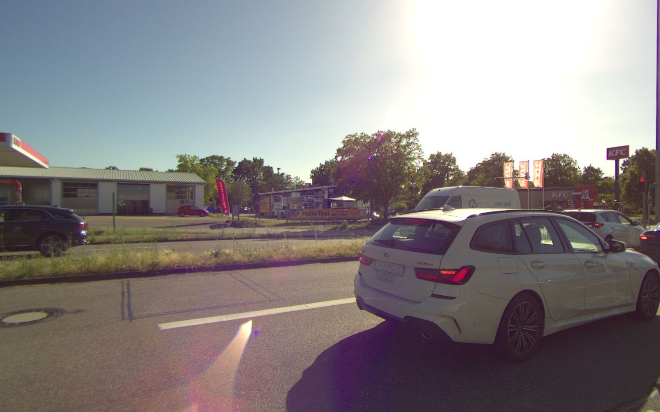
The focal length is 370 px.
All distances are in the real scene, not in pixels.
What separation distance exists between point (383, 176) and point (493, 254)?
94.2 ft

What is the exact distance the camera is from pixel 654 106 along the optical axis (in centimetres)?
2143

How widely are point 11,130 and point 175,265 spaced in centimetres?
2725

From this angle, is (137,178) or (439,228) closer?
(439,228)

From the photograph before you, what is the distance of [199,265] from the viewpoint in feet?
27.0

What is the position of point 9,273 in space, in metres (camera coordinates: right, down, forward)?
(-5.80, 1.18, 6.80)

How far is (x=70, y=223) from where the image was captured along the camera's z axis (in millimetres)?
12458

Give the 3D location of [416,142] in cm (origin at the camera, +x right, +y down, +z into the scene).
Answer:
(773, -543, 3267)

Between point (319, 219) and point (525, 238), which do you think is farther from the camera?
point (319, 219)

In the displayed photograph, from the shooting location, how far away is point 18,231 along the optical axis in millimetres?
11741

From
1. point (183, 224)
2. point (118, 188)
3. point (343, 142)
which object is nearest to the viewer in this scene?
point (183, 224)

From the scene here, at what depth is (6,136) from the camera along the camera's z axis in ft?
86.3

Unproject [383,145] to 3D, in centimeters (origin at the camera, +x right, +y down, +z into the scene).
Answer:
(480, -515, 3274)

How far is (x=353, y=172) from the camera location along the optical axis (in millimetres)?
30997

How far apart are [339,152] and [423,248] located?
1102 inches

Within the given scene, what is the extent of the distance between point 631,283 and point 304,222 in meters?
29.2

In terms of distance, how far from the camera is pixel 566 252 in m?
4.12

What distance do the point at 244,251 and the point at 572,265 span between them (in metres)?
6.97

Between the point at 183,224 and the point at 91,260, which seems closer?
the point at 91,260

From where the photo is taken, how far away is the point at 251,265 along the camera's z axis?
871cm

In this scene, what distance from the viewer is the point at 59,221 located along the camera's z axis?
12.3 meters

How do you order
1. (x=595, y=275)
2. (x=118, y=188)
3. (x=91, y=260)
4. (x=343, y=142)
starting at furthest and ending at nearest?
1. (x=118, y=188)
2. (x=343, y=142)
3. (x=91, y=260)
4. (x=595, y=275)

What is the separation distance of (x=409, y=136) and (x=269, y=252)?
2679 centimetres
